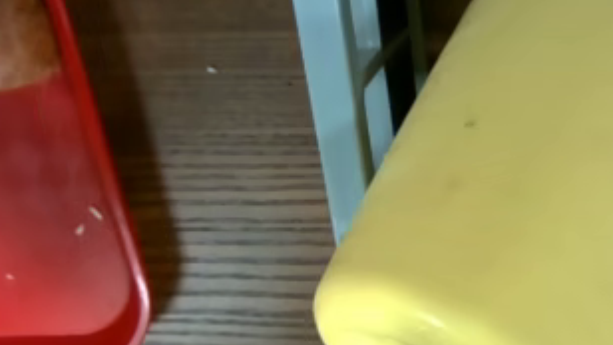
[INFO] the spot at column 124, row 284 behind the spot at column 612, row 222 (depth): 191 millimeters.
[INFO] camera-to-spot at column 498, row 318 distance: 95 millimeters.
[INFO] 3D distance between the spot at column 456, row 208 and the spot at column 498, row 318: 20 millimeters.
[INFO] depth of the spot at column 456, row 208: 105 millimeters.
